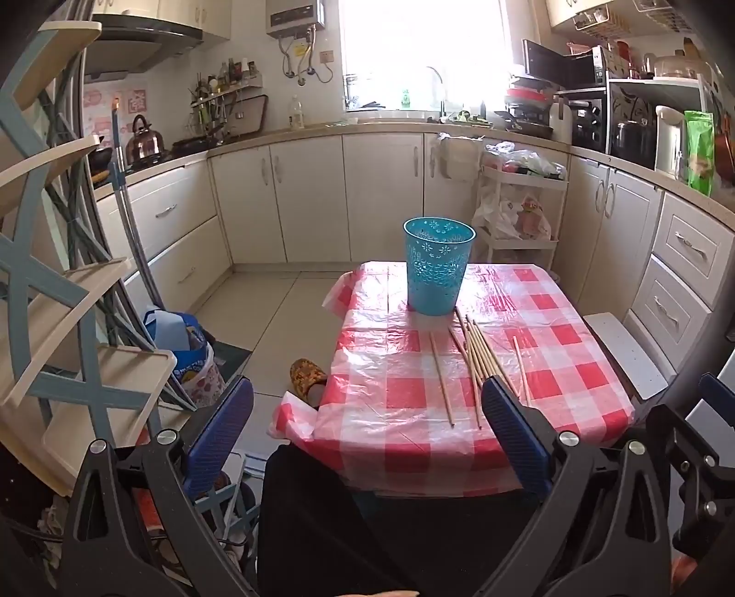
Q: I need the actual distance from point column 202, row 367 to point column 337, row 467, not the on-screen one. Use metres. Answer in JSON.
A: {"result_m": 0.515}
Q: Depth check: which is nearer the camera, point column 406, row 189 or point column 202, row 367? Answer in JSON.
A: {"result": "point column 202, row 367"}
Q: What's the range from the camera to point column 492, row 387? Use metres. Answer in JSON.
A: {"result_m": 0.100}
